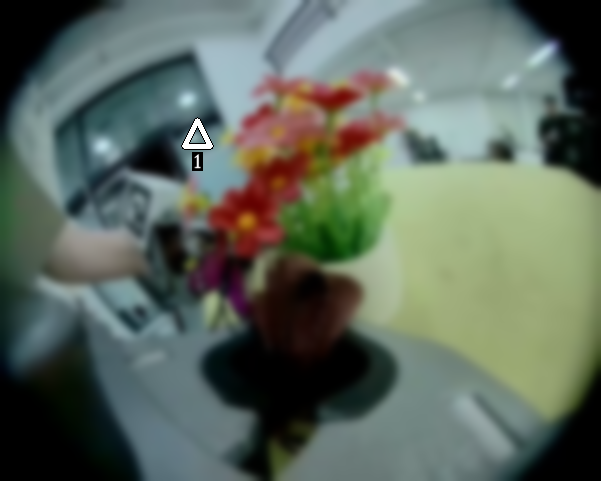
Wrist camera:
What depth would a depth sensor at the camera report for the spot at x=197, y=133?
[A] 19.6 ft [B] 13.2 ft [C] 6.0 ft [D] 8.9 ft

[C]

